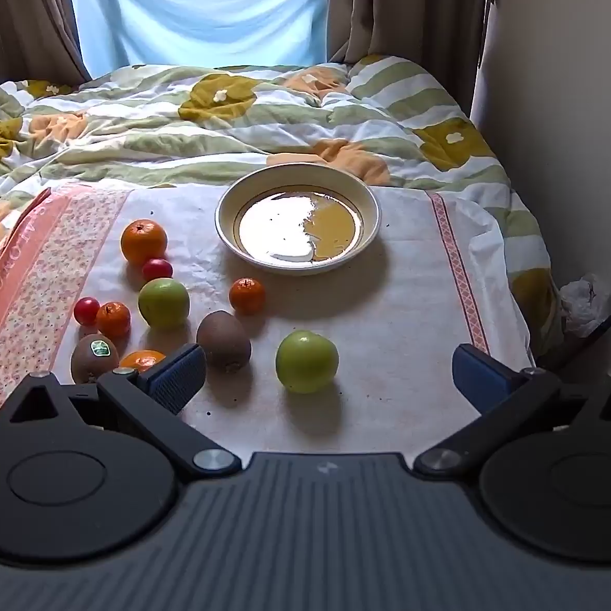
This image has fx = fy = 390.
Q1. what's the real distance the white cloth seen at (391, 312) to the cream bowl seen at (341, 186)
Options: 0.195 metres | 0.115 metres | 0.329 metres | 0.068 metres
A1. 0.195 metres

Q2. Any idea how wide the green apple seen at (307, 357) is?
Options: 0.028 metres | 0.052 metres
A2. 0.052 metres

